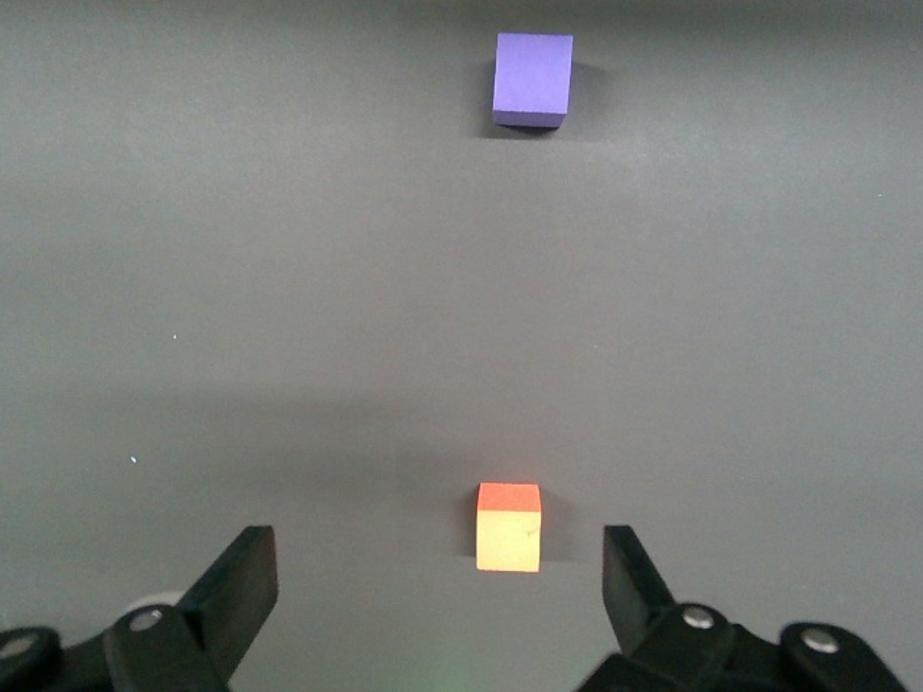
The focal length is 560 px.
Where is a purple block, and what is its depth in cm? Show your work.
Location: (534, 61)
Opposite edges: (494, 77), (568, 82)
Apparent size = sqrt((568 - 494)^2 + (82 - 77)^2) = 74 px
Actual size ≈ 6.0 cm
Depth = focal length * actual size / apparent size = 560 * 6.0 / 74 = 45.4 cm
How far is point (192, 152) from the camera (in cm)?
53.8
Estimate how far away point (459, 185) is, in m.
0.525
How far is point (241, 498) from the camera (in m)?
0.604
